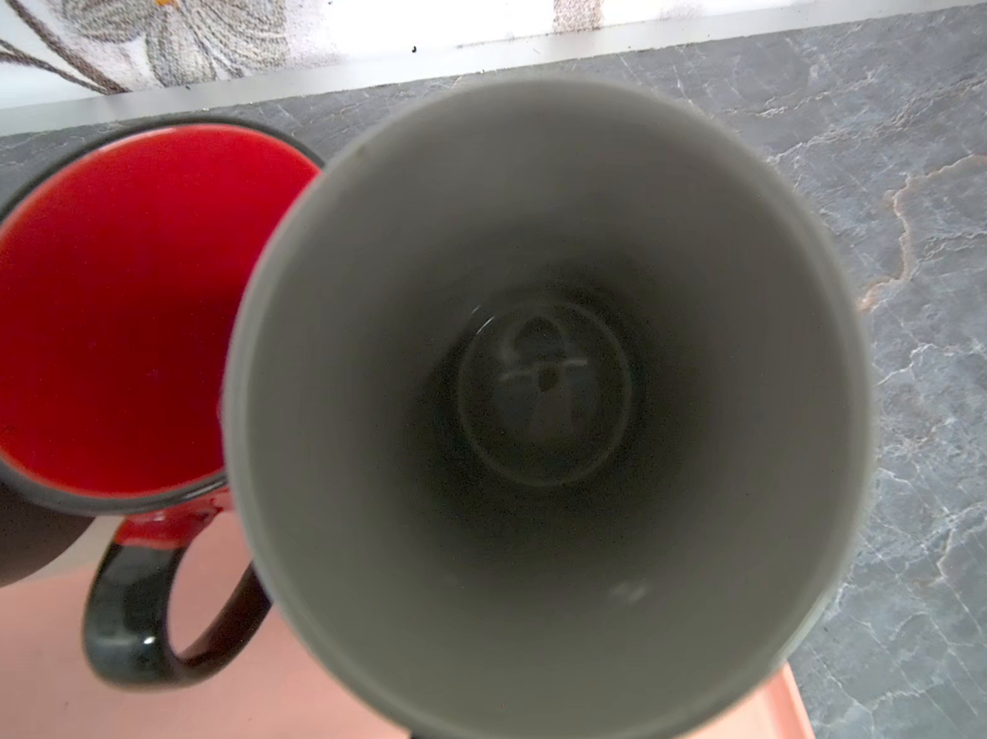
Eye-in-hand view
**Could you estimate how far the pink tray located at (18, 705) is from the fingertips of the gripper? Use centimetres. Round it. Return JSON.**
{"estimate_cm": 18}

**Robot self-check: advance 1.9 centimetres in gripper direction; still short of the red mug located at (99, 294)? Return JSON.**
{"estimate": true}

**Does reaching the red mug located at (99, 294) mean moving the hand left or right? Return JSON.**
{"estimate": "left"}

